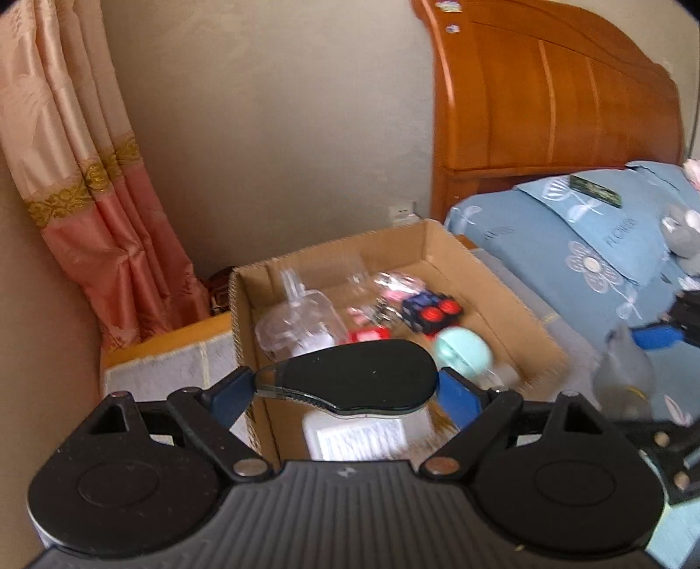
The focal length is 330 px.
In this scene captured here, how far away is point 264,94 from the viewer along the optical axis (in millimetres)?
661

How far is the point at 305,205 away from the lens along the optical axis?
0.888 metres

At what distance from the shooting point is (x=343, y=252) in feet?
1.231

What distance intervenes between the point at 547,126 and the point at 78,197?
1098 millimetres

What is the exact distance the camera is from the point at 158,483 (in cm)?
4.9

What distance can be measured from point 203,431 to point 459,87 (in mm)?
796

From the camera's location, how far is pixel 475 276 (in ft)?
1.083

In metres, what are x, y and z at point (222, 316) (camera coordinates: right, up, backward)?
(-0.158, -0.028, -0.393)

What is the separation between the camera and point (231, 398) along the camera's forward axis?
0.115 metres

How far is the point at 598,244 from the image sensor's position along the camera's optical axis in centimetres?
57.4

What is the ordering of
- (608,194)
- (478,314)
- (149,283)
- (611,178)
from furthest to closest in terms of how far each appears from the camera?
(611,178) → (608,194) → (149,283) → (478,314)

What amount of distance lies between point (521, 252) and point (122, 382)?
724 millimetres

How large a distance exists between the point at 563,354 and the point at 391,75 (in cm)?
79.4

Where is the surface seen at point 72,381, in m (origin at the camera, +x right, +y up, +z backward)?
(-0.518, -0.164, -0.434)

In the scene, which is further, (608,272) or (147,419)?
(608,272)

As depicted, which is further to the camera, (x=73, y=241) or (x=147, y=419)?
(x=73, y=241)

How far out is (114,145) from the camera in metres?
0.433

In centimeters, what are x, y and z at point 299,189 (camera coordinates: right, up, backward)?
(-13.0, 28.6, -85.5)

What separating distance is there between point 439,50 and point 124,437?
0.829 metres

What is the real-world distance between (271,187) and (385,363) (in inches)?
30.82

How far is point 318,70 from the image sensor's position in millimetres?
659

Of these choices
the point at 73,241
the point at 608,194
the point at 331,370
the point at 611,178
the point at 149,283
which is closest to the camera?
the point at 331,370
